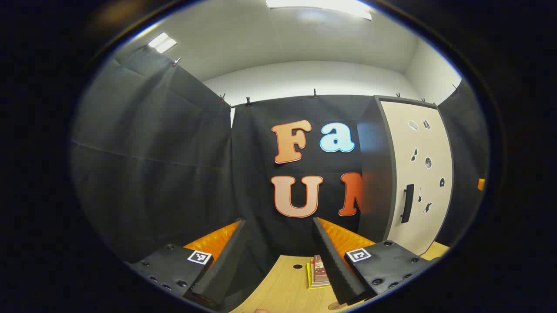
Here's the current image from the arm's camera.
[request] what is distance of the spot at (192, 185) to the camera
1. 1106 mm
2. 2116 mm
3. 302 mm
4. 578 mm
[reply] 4
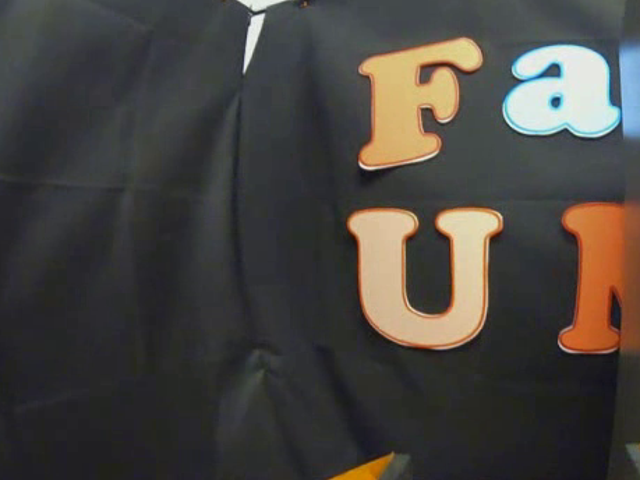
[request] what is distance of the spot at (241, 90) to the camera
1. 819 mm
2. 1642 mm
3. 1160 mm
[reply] 3
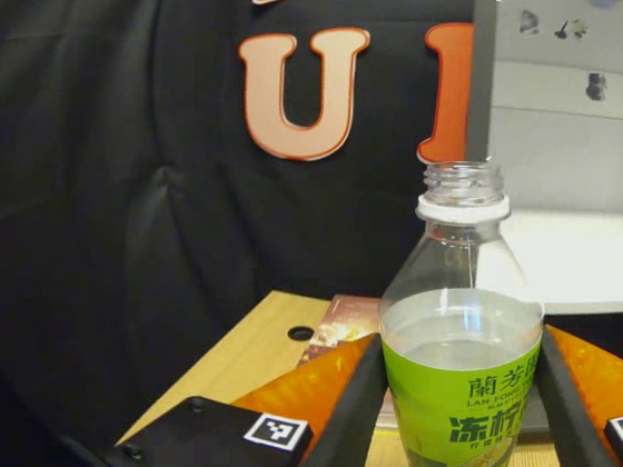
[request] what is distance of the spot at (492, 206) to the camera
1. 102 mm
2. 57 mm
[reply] 1
